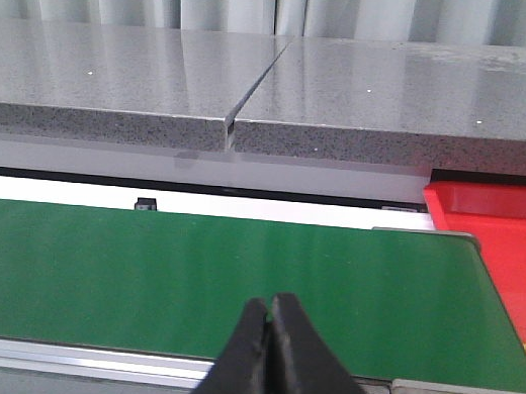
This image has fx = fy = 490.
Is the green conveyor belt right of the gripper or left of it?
right
